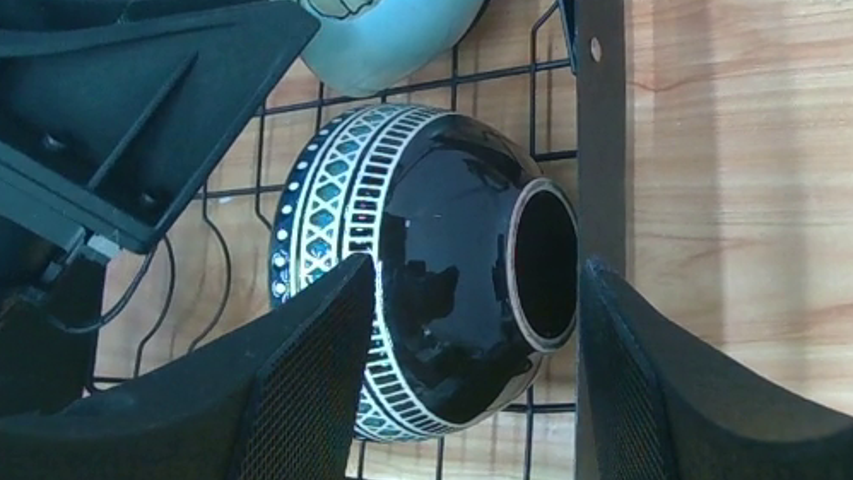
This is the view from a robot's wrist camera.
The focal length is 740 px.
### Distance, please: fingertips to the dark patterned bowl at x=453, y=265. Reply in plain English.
The fingertips are 5.0 centimetres from the dark patterned bowl.

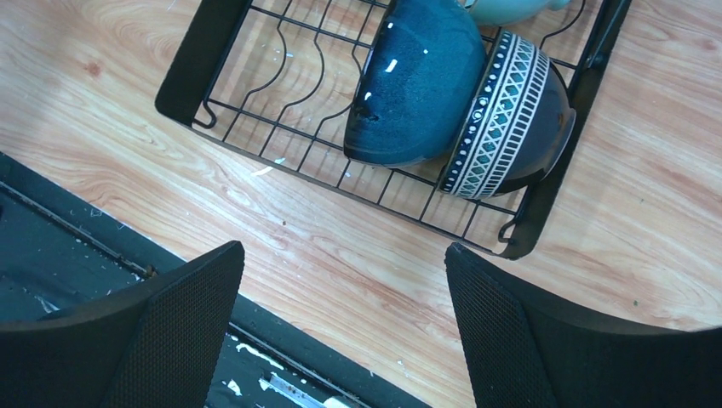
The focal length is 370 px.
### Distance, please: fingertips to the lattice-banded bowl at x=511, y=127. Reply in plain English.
The fingertips are 11.8 centimetres from the lattice-banded bowl at x=511, y=127.

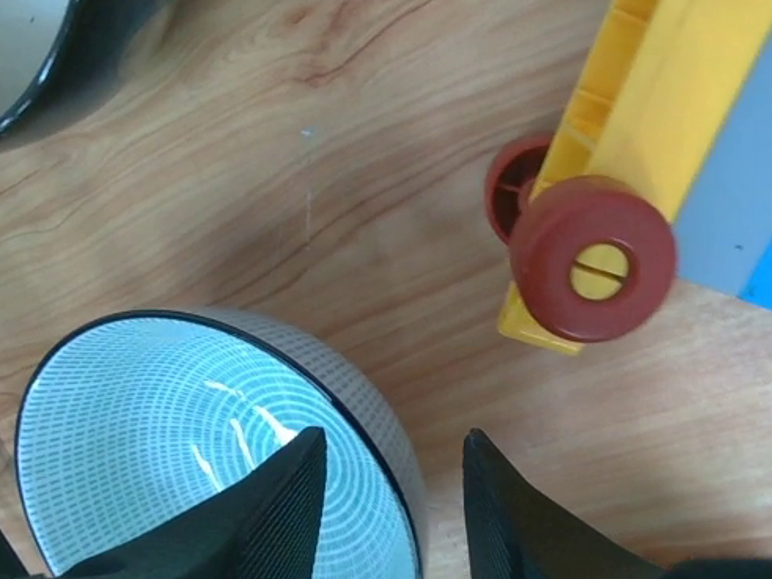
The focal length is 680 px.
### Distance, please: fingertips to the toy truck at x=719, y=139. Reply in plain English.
The fingertips are 8.7 centimetres from the toy truck at x=719, y=139.

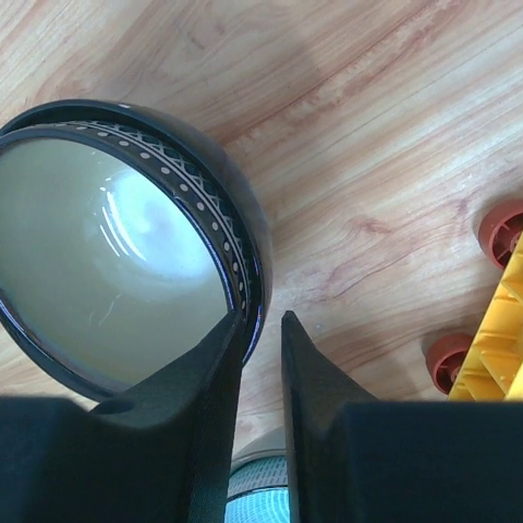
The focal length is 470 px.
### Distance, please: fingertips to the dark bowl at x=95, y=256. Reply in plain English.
The fingertips are 8.3 centimetres from the dark bowl at x=95, y=256.

